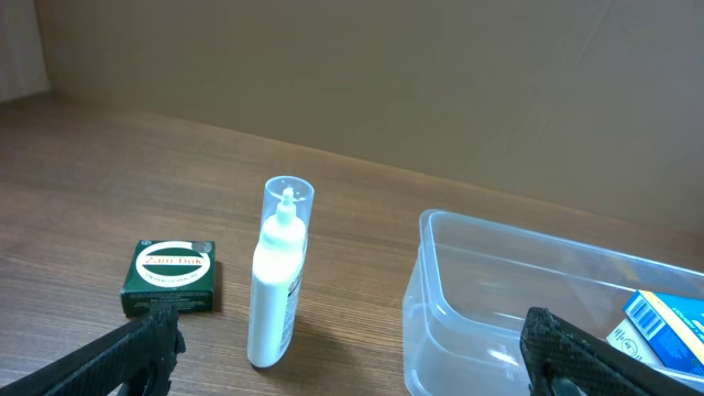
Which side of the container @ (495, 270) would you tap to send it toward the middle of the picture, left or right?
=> right
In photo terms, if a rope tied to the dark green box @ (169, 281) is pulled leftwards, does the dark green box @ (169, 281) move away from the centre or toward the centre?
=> away from the centre
